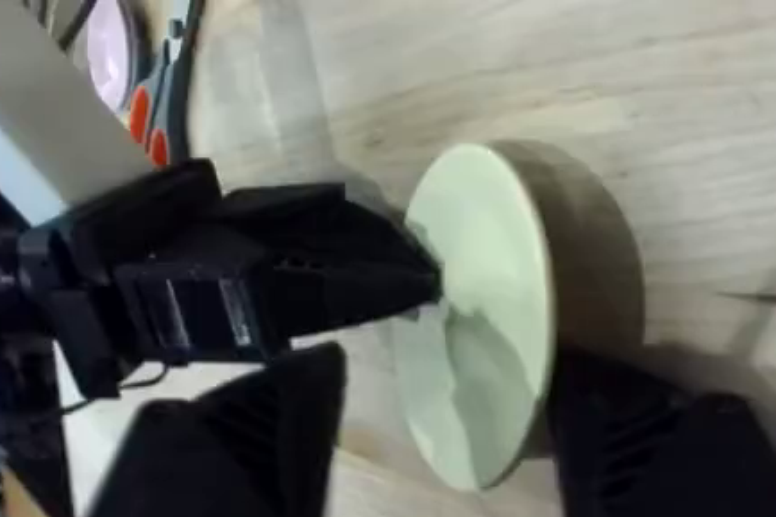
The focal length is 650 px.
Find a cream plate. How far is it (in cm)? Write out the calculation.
Pixel: (476, 342)
Edge pixels: (473, 145), (473, 489)
Apparent size = 489 - 145 = 344 px
Physical size ≈ 11.1 cm
Depth = focal length · physical size / apparent size = 650 · 11.1 / 344 = 21.0 cm
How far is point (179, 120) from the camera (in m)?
0.413
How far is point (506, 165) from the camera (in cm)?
19.4
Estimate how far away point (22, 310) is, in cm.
25.7
